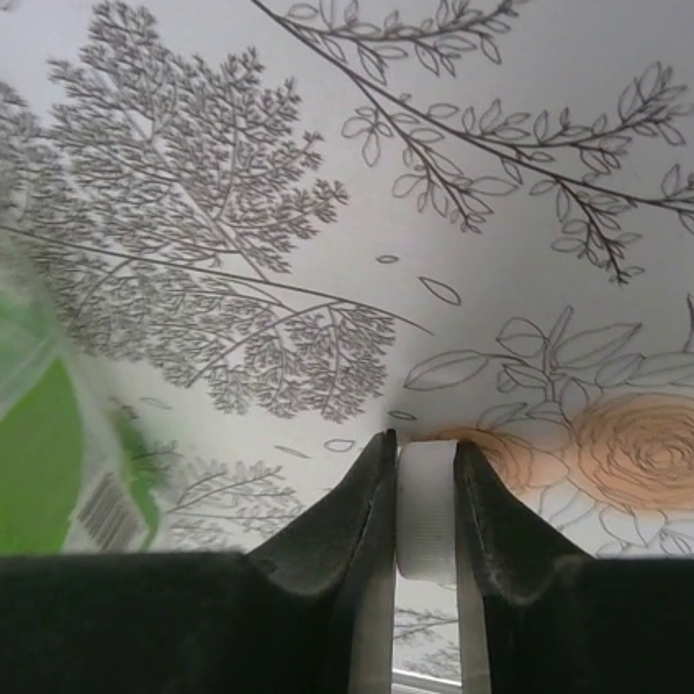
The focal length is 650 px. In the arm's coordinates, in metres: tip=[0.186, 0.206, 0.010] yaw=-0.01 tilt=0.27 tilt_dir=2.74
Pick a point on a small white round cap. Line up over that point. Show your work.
Small white round cap: at (428, 536)
Where the gripper would land: (427, 450)
Offset right in the image ~ 0.005 m
Offset up in the image ~ -0.007 m
Image right, in the arm's axes = (cos(yaw), sin(yaw)) = (cos(-0.01), sin(-0.01)) = (1.000, -0.010)
Image up, in the arm's axes = (-sin(yaw), cos(yaw)) = (0.010, 1.000)
Move = offset right * image right + offset up * image up = 0.005 * (1.000, -0.010) + (-0.007) * (0.010, 1.000) = (0.005, -0.007) m
Target = tip + move = (0.186, 0.206) + (0.005, -0.007) = (0.191, 0.199) m
Length of the move = sqrt(0.005**2 + (-0.007)**2) = 0.009 m
Lined up to begin with (within 0.02 m)? 0.009 < 0.02, so yes
